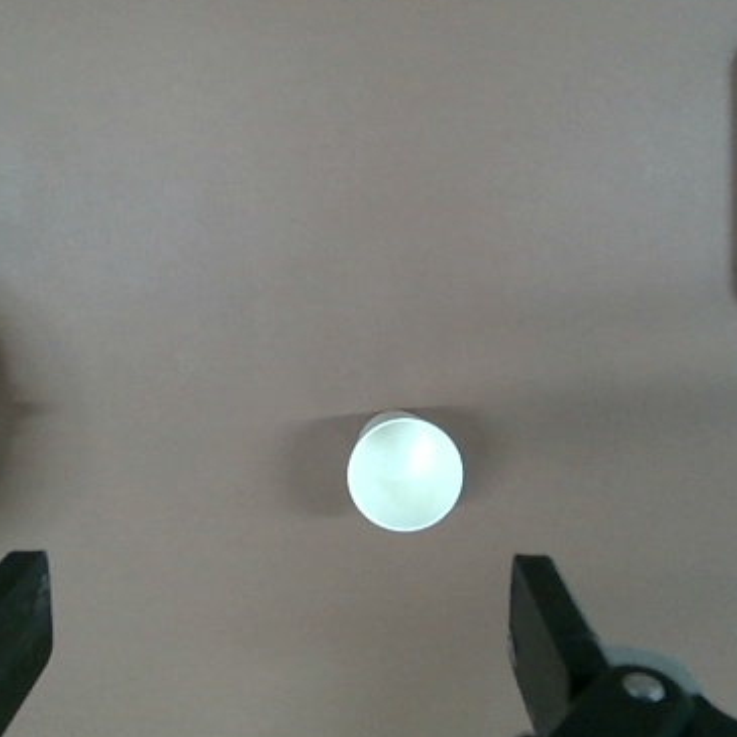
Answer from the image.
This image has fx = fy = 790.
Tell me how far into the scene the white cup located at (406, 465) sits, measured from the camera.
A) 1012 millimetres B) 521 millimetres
B
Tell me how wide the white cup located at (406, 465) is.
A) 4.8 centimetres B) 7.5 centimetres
B
